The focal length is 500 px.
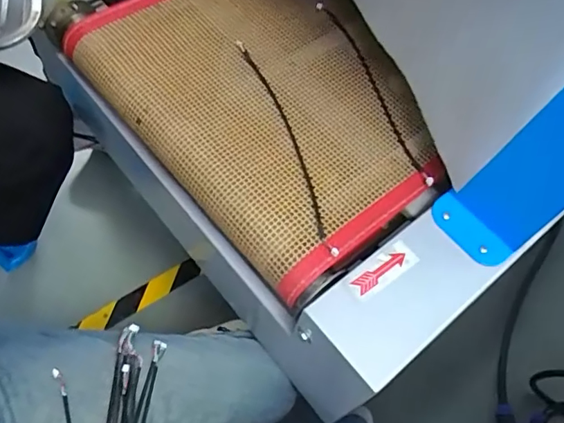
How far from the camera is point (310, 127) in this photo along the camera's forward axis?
54.4 centimetres

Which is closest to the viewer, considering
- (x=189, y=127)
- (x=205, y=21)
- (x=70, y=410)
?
(x=70, y=410)

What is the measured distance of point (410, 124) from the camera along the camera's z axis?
544 millimetres

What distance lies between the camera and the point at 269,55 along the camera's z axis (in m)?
0.587

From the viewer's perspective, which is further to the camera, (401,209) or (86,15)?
(86,15)

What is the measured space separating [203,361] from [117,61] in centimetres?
34.2

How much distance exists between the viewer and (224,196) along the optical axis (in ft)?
1.568

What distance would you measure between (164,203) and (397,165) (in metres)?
0.270

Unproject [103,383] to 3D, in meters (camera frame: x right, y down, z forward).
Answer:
(-0.167, 0.161, 0.467)

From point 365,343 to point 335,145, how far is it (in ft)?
0.716

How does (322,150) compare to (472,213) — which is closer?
(472,213)

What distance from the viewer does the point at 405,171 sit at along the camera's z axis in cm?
51.6

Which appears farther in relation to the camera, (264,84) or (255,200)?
(264,84)

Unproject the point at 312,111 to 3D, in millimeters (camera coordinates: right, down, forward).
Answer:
(33, -110, 555)

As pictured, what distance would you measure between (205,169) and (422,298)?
235mm

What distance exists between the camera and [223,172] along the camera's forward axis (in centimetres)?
49.4

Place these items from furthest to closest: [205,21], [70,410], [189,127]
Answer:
1. [205,21]
2. [189,127]
3. [70,410]

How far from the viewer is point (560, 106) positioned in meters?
0.352

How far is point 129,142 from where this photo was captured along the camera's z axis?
583mm

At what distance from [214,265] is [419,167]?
244 mm

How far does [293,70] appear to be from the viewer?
1.912 feet

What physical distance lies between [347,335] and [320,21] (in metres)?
0.425

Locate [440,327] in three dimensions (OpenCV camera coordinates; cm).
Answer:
(13.2, 9.6, 41.9)
